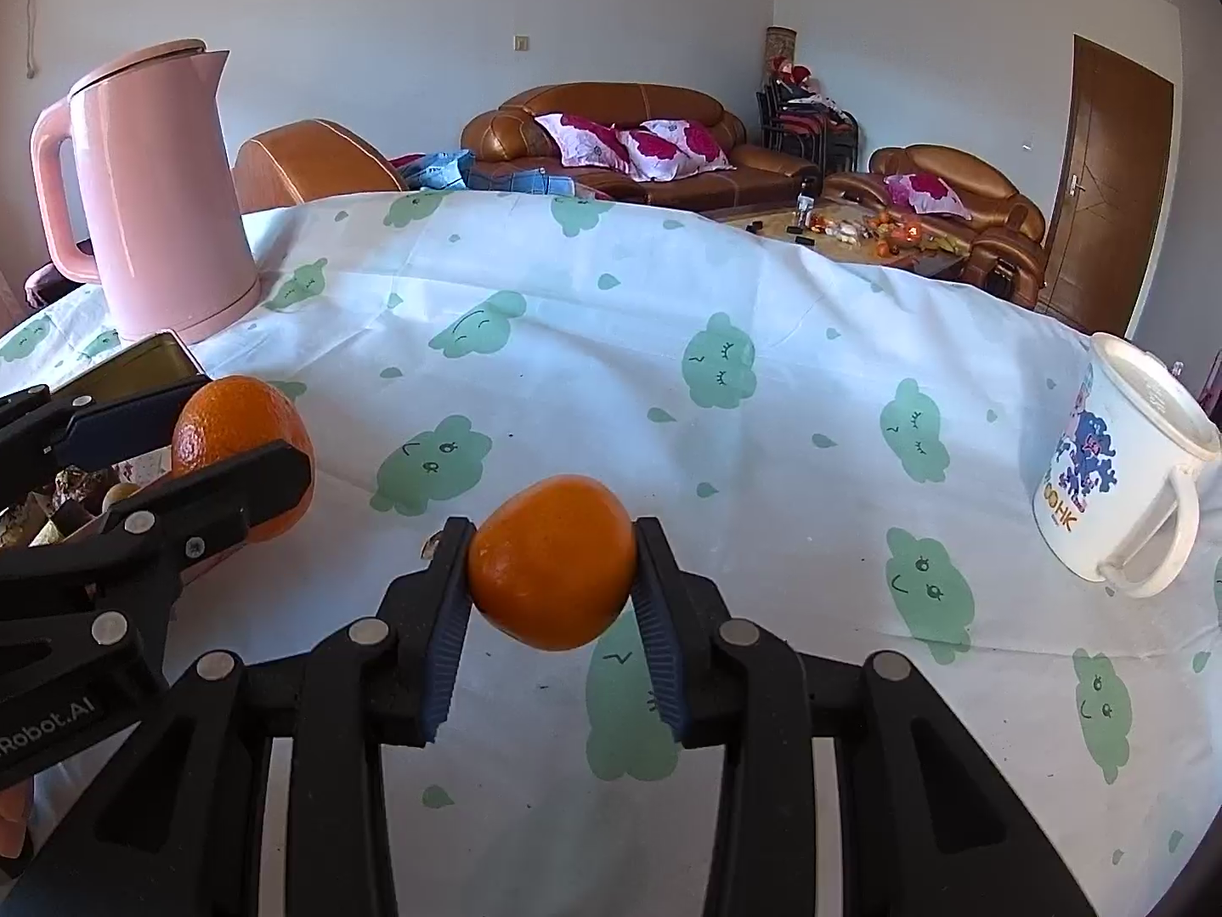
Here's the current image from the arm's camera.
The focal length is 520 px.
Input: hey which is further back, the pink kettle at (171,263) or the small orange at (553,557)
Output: That would be the pink kettle.
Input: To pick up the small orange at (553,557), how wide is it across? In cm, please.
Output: I'd estimate 4 cm.
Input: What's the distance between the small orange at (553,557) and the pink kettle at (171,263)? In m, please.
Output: Just about 0.36 m.
